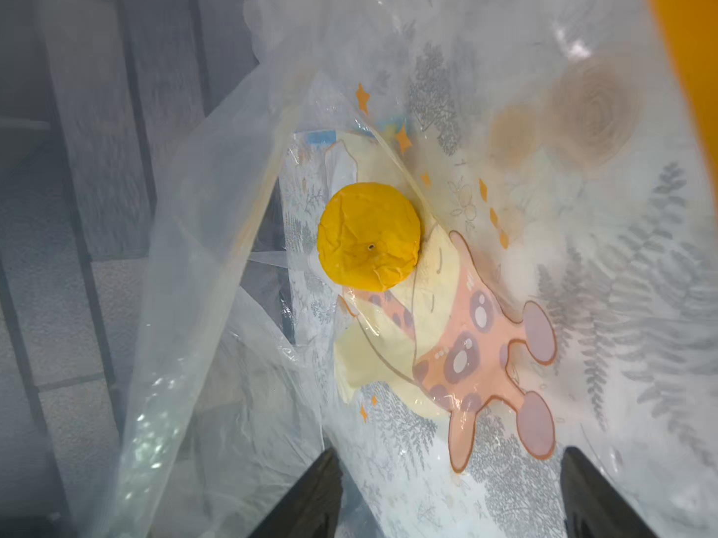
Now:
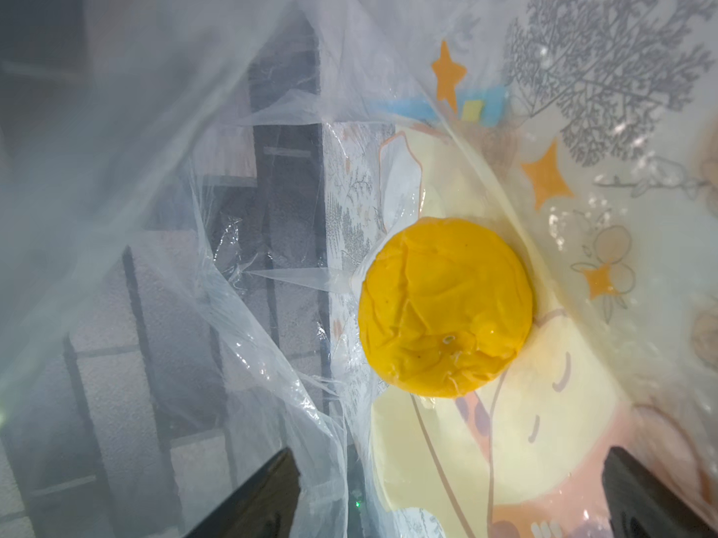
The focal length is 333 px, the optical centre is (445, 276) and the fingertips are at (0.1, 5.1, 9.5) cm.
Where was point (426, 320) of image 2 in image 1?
[356, 234]
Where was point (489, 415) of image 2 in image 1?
[411, 313]
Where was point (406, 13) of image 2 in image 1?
[342, 66]
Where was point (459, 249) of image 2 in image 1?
[372, 195]
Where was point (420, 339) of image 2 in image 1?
[354, 246]
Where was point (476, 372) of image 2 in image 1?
[390, 267]
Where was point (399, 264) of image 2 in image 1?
[338, 205]
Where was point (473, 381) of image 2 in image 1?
[389, 273]
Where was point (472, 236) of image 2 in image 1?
[381, 189]
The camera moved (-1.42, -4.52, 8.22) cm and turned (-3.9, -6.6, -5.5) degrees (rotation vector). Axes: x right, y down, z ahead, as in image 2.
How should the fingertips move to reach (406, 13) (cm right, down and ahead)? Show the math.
Match in image 1: (342, 66)
Lens distortion: small, but non-square pixels can throw off triangulation
Depth ≈ 22.3 cm
Right of the camera ≈ -2.6 cm
Down from the camera ≈ -16.5 cm
Offset = (right, down, depth) - fingertips = (-2.6, -16.5, 22.3) - (0.1, 5.1, 9.5) = (-2.7, -21.6, 12.8) cm
Between the fingers? no
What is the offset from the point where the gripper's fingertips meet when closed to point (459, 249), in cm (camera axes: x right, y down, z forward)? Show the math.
Match in image 1: (372, 195)
Lens distortion: small, but non-square pixels can throw off triangulation
Depth ≈ 12.3 cm
Right of the camera = (x - centre x) · depth / focal length = (459 - 445) · 12.3 / 333 = 0.5 cm
Down from the camera = (y - centre y) · depth / focal length = (249 - 276) · 12.3 / 333 = -1.0 cm
Offset = (right, down, depth) - fingertips = (0.5, -1.0, 12.3) - (0.1, 5.1, 9.5) = (0.4, -6.1, 2.8) cm
Between the fingers? no
